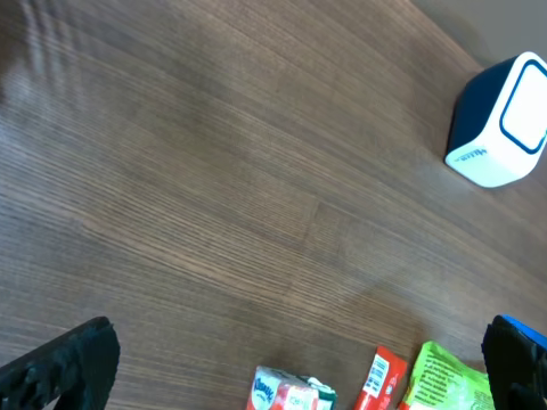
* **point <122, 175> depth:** 10 inches
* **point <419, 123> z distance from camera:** 16 inches
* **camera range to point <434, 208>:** 15 inches
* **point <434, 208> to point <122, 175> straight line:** 12 inches
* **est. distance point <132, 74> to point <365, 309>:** 11 inches
